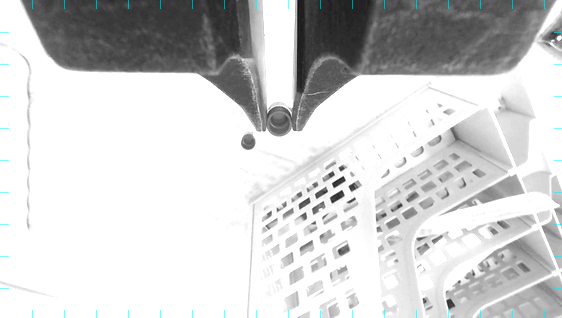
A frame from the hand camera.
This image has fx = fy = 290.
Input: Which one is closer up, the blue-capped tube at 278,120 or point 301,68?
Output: point 301,68
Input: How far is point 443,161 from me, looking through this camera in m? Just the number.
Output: 0.333
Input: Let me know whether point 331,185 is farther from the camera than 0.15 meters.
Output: Yes
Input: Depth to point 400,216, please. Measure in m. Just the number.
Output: 0.306
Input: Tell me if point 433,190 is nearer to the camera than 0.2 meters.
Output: No
